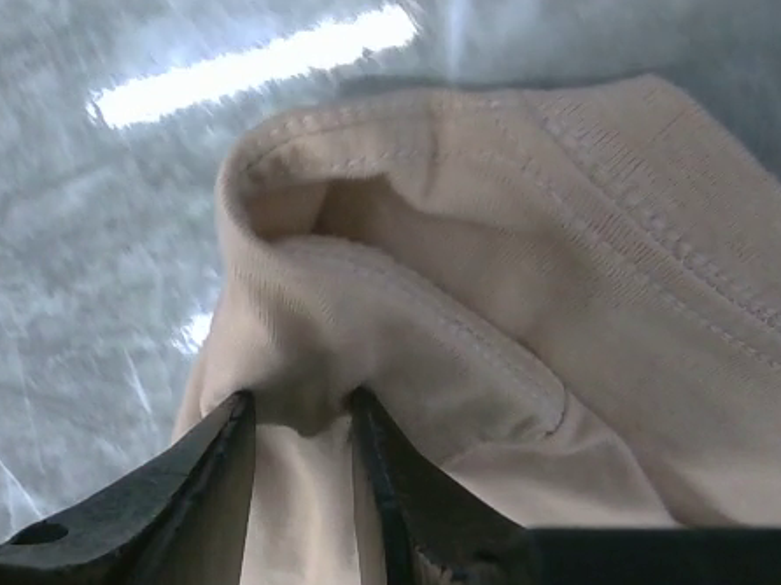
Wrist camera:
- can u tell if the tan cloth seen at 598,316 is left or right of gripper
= right
